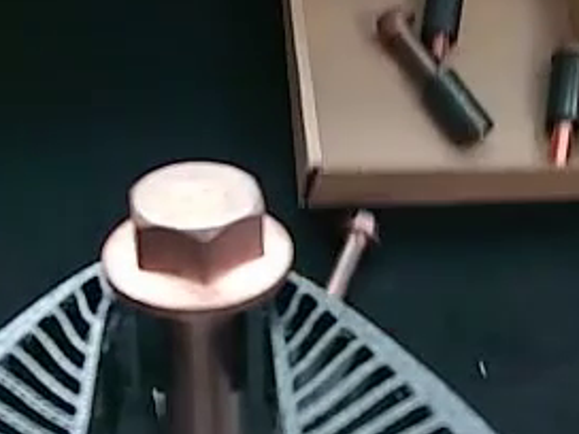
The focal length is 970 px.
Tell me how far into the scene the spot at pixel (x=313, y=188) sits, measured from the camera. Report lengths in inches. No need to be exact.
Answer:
Around 19 in.
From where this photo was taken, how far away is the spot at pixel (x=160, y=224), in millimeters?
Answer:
Around 115 mm.
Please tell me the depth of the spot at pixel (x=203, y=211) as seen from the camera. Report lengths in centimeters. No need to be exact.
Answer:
Around 12 cm.
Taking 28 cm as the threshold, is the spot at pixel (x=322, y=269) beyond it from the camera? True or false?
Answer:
True.
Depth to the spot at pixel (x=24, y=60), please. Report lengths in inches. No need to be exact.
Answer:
Around 20 in.
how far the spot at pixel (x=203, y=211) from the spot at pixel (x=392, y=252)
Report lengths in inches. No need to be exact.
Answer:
Around 15 in.
